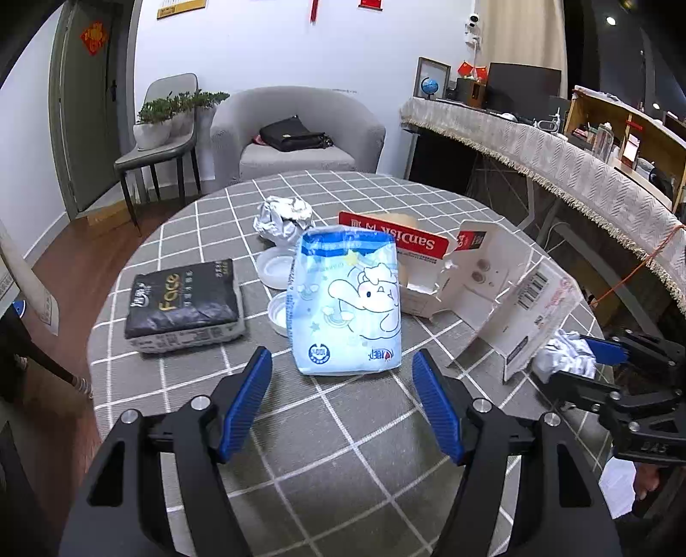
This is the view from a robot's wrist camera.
(1) Is the spot at pixel (231, 141) or is the spot at pixel (425, 471) the farther one from the camera?
A. the spot at pixel (425, 471)
B. the spot at pixel (231, 141)
Solution: B
(2) Is the spot at pixel (294, 240) or is the spot at pixel (345, 488) the farther one from the camera?
A. the spot at pixel (345, 488)
B. the spot at pixel (294, 240)
Solution: B
(3) Is the spot at pixel (469, 320) or is the spot at pixel (495, 86) the farther one from the camera?
A. the spot at pixel (495, 86)
B. the spot at pixel (469, 320)
Solution: A
(4) Guess how far the spot at pixel (554, 223) is from the lens.
A. 842mm
B. 495mm
C. 1432mm
D. 2436mm
Solution: A
(5) I need the actual distance from the spot at pixel (469, 320) to the spot at pixel (495, 86), not the on-screen one.
A. 1884mm
B. 919mm
C. 3865mm
Solution: A
